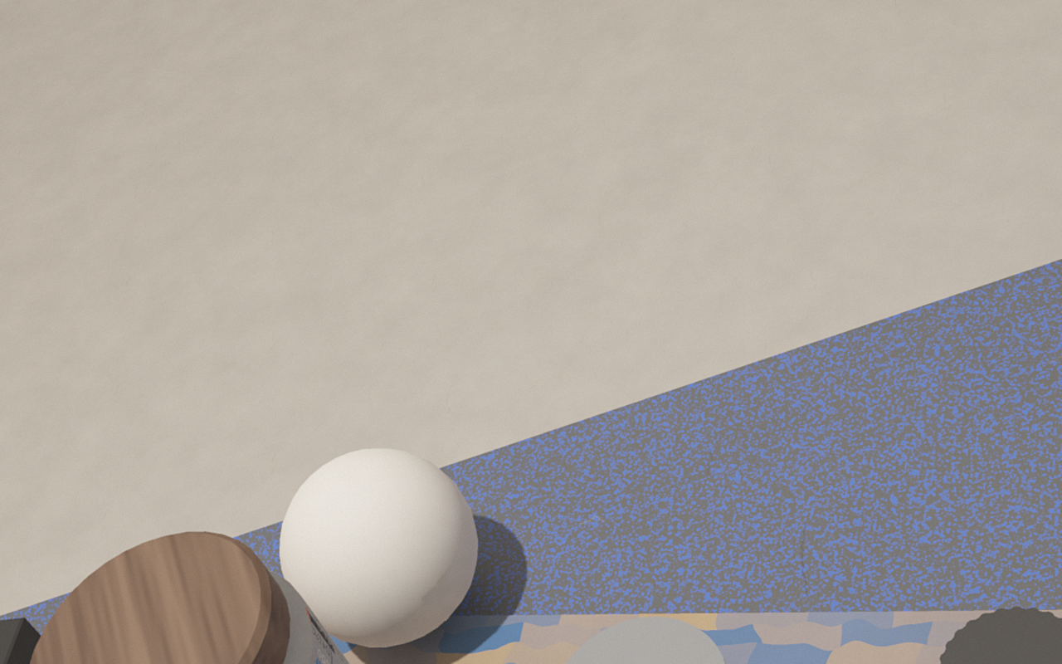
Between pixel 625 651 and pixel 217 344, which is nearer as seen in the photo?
pixel 625 651

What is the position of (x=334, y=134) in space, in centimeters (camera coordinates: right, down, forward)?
(-24.3, -24.5, 214.9)

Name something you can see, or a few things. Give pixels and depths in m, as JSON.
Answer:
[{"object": "ball", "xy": [379, 546], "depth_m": 0.555}]

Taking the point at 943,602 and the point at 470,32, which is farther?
the point at 470,32

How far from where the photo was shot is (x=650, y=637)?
1.697ft

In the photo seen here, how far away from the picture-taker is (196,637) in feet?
1.41

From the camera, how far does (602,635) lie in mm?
524

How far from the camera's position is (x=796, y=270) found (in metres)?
1.70

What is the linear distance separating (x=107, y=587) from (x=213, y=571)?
3.1cm

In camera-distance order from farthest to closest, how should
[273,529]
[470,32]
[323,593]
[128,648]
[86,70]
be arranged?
[86,70], [470,32], [273,529], [323,593], [128,648]

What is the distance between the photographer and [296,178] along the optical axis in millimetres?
2108

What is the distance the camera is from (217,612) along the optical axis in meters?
0.43

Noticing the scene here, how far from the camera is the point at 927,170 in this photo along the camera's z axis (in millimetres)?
1731

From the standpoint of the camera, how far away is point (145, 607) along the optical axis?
443 mm

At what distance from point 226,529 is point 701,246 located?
55.4cm

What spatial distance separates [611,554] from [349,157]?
1.55 metres

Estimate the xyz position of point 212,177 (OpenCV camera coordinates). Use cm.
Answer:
(-39.8, -19.4, 217.5)

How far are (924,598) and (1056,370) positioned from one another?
0.328 ft
